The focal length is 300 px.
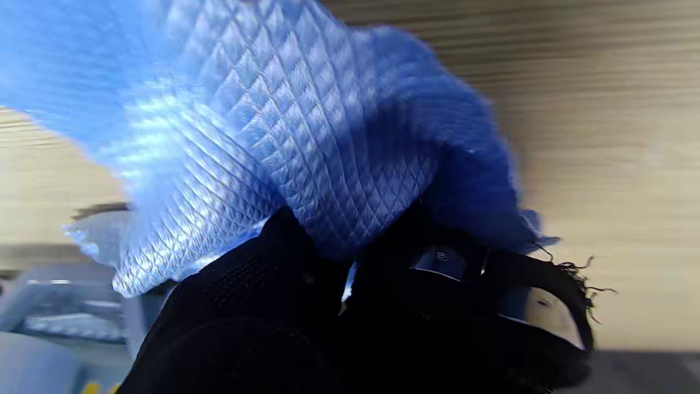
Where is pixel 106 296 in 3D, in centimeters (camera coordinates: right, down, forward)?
(-18.1, 7.2, 22.9)

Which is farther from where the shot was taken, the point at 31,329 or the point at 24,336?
the point at 31,329

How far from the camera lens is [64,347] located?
18.9cm

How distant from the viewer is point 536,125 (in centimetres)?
7.5

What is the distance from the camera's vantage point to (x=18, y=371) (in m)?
0.162

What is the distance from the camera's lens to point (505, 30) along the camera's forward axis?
0.186 ft

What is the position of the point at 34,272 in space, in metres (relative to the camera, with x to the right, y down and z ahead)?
(-0.232, 0.053, 0.223)

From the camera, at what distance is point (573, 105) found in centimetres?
6.9

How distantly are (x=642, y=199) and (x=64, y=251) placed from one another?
30.8 centimetres

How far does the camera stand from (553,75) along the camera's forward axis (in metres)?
0.063

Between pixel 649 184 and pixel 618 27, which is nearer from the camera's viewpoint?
pixel 618 27

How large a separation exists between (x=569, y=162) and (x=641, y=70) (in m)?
0.030

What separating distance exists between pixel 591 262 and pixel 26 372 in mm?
311

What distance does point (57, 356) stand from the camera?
17.7 cm

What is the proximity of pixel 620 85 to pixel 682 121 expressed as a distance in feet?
0.084

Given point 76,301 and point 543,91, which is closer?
point 543,91

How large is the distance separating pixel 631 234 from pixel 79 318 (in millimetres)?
367

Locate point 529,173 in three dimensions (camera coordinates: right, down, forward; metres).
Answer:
(0.062, -0.010, 0.098)

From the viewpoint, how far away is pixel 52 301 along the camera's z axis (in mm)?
236

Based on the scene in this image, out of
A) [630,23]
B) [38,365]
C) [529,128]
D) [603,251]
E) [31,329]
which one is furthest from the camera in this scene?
[31,329]

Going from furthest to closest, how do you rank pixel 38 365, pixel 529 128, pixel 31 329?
pixel 31 329, pixel 38 365, pixel 529 128

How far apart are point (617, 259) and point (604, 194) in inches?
2.89

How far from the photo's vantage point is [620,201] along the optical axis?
10.3 cm
